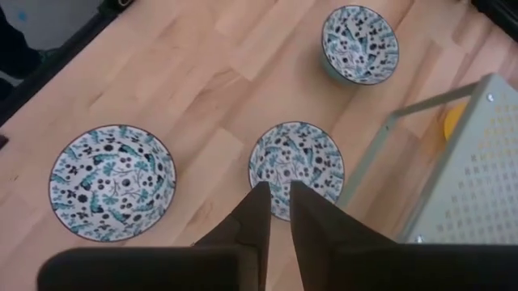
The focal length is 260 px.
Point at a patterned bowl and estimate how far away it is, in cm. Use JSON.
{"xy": [112, 185], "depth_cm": 30.7}
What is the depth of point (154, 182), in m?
0.315
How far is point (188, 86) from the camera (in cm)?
35.5
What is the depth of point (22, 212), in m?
0.292
